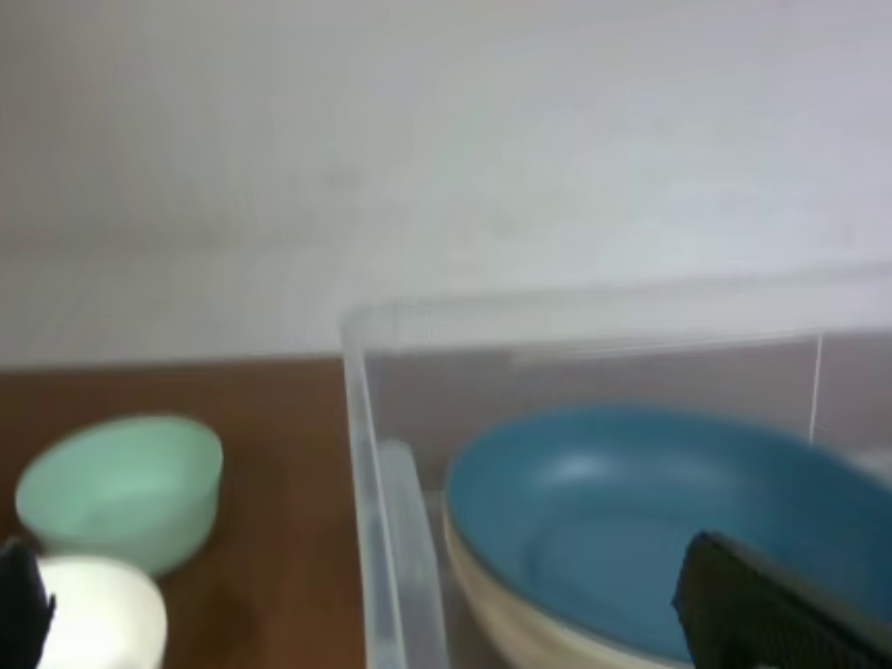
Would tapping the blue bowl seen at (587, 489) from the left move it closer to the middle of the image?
no
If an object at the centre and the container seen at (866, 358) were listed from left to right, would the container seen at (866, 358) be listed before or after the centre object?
after
